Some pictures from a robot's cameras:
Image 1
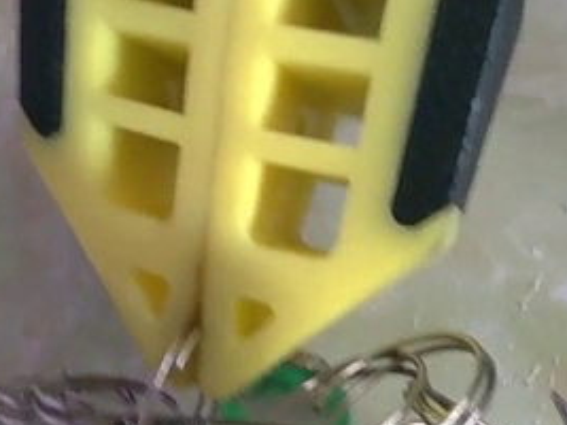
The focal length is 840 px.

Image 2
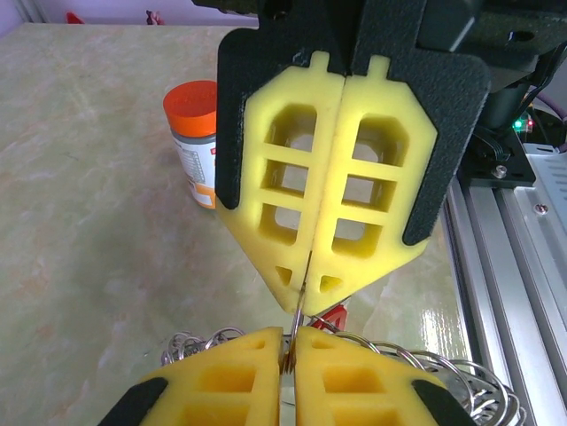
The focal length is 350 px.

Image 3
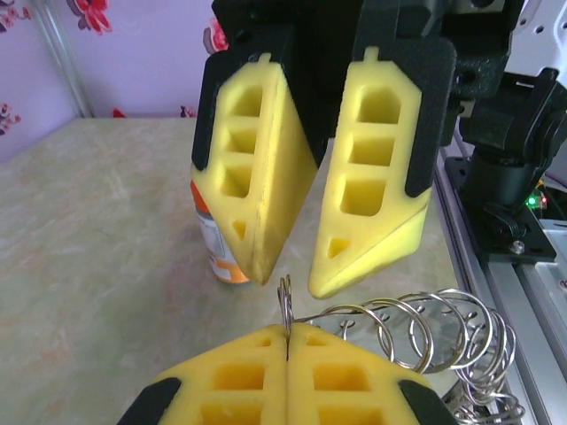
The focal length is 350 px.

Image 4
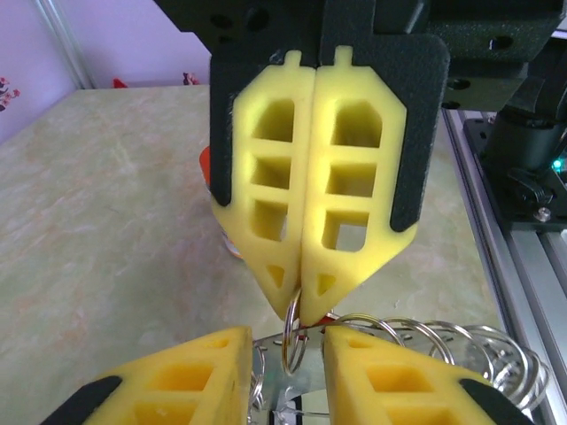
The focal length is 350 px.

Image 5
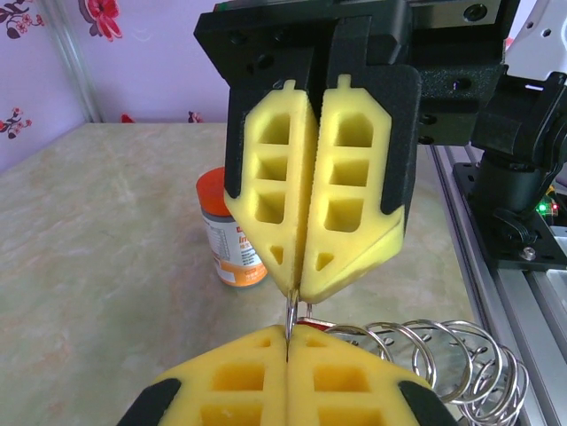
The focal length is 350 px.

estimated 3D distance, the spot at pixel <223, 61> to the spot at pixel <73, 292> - 12.8 inches
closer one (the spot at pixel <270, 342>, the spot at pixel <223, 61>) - the spot at pixel <270, 342>
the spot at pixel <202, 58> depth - 27.4 inches
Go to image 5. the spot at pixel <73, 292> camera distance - 13.8 inches
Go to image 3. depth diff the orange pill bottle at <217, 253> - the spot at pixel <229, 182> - 8.2 inches
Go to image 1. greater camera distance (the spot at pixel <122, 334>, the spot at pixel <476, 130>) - the spot at pixel <122, 334>
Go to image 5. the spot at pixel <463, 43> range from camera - 4.5 inches
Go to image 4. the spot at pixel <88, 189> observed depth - 18.0 inches
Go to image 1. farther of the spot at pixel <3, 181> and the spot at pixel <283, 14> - the spot at pixel <3, 181>
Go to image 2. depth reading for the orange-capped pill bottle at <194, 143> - 10.7 inches
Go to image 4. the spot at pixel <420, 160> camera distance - 2.9 inches
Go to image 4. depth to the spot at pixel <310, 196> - 3.2 inches
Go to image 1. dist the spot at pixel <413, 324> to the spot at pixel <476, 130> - 7.1 inches
